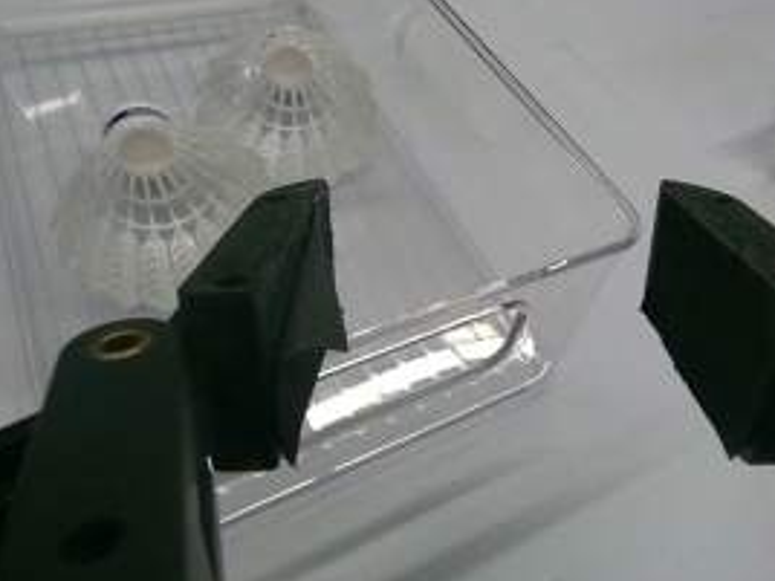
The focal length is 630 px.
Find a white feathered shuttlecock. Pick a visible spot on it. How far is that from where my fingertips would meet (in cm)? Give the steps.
Where the fingertips would meet: pixel (491, 242), depth ≈ 10.8 cm
White feathered shuttlecock: pixel (166, 183), depth ≈ 22.0 cm
Ahead = object depth − fingertip depth = 22.0 − 10.8 = 11.2 cm
Right of the fingertips ≈ -10.9 cm
Down from the fingertips ≈ -2.6 cm
Total distance = √(ahead² + right² + down²) = √(11.2² + (-10.9)² + (-2.6)²) = 15.8 cm
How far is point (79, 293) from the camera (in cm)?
20.5
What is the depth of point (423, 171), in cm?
27.0
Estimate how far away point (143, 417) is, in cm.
6.4
